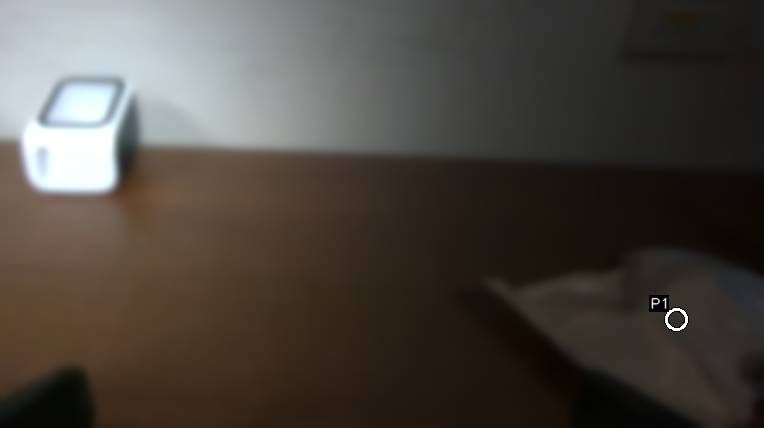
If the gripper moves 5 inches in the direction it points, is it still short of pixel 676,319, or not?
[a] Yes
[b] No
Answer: a
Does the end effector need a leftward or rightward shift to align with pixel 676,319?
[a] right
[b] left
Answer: a
